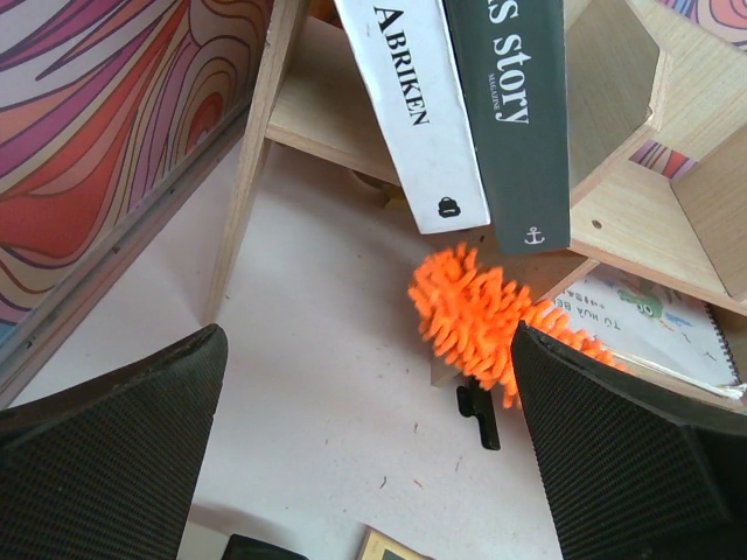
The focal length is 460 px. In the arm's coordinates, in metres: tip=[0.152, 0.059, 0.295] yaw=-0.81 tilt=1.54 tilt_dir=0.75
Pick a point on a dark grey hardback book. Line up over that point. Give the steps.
Dark grey hardback book: at (509, 41)
Going straight down, the gripper lands at: (230, 511)
Error right in the picture ≈ 0.029 m
Error up in the picture ≈ 0.094 m
Picture right, in the arm's axes = (cos(yaw), sin(yaw)) = (cos(-0.81), sin(-0.81)) = (0.689, -0.724)
Picture up, in the arm's axes = (-sin(yaw), cos(yaw)) = (0.724, 0.689)
Move = error right · picture right + error up · picture up = 0.029 · (0.689, -0.724) + 0.094 · (0.724, 0.689) = (0.088, 0.044) m
New position = tip + move = (0.152, 0.059) + (0.088, 0.044) = (0.240, 0.103) m
Distance to move = √(0.088² + 0.044²) = 0.098 m
Lined up before moving (within 0.02 m)? 0.098 ≥ 0.02, so no
